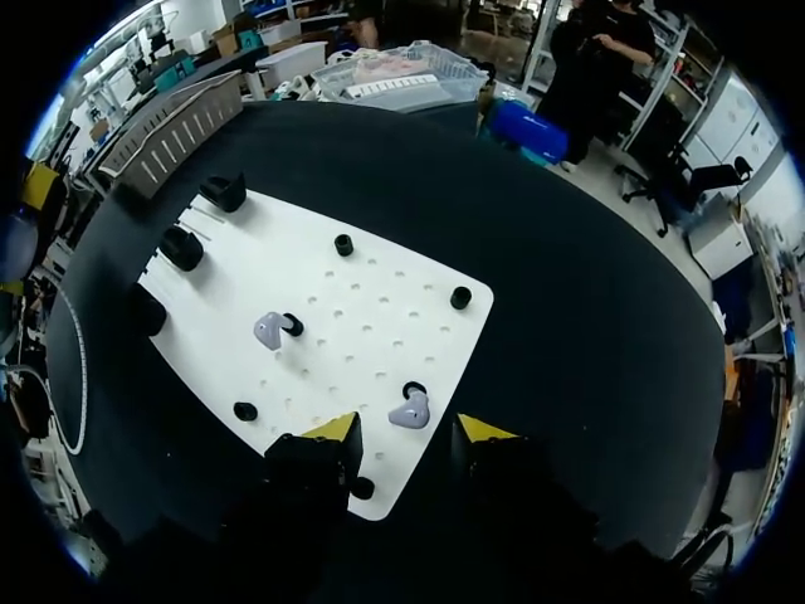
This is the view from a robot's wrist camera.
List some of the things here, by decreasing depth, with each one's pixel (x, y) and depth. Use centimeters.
blue plastic container: [540, 141]; 81.6 cm
black cylindrical knob: [344, 246]; 15.6 cm
white perforated board: [379, 315]; 15.4 cm
black cylindrical knob: [460, 297]; 15.1 cm
black cylindrical knob: [244, 410]; 12.3 cm
black cylindrical knob: [362, 488]; 11.4 cm

